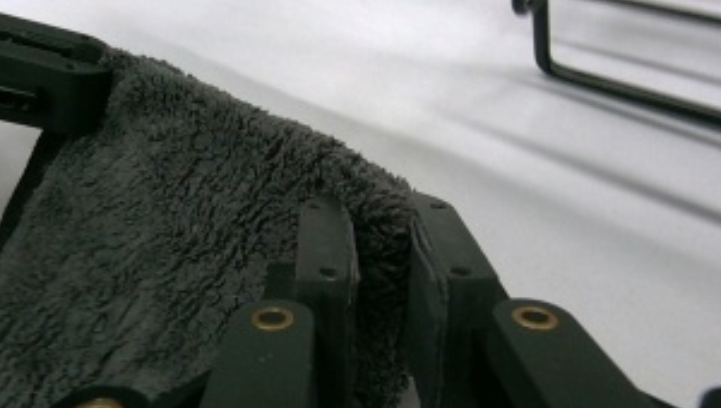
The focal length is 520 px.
Is the distance from the camera to the spot at pixel (x=441, y=154) greater than the distance to the spot at pixel (x=231, y=68)?
nope
Is the distance from the camera to the spot at pixel (x=241, y=404) greater than the distance to the spot at pixel (x=73, y=109)?
nope
Is the distance from the camera to the spot at pixel (x=121, y=44) greater than the distance to the spot at pixel (x=328, y=25)?
yep
So how far is the spot at pixel (x=73, y=109) from the spot at pixel (x=467, y=339)?
138mm
Work out how far the spot at pixel (x=467, y=339) is from the camera's viewpoint.
78mm
